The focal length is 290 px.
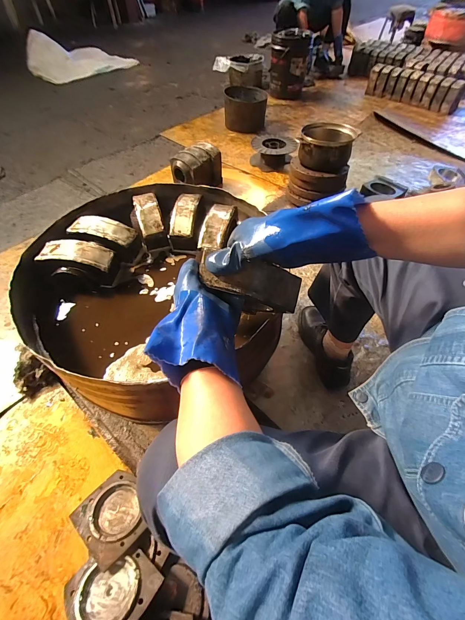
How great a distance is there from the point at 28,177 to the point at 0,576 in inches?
73.47

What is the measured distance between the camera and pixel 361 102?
219.9cm

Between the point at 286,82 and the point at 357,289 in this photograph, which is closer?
the point at 357,289

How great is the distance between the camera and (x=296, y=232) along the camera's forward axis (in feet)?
1.146

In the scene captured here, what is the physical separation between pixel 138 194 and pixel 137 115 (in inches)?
73.07

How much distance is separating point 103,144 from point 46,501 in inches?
79.54

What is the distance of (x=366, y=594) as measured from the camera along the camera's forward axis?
0.133m

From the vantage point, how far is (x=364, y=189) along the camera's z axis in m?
1.379

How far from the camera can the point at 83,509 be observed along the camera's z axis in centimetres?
71.4

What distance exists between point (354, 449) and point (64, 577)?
2.562 ft

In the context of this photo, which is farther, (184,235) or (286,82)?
(286,82)

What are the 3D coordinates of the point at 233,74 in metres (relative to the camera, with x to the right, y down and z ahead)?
(0.007, -1.876, 2.296)

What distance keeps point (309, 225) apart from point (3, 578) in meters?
1.039

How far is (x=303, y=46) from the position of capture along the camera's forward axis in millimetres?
1979

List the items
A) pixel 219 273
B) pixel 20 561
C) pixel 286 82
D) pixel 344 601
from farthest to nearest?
pixel 286 82 > pixel 20 561 > pixel 219 273 > pixel 344 601

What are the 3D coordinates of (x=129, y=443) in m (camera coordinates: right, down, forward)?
(-0.282, 0.367, 0.790)

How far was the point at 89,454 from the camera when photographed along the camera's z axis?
80.9 centimetres

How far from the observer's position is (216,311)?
0.376 meters

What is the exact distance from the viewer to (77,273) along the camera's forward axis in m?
0.656

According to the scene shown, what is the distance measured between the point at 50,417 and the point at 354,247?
0.958 meters

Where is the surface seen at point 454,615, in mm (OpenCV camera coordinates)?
(88, 122, 115)

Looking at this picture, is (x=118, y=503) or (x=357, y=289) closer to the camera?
(x=357, y=289)

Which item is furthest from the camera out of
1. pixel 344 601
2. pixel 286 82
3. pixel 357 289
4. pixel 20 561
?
pixel 286 82
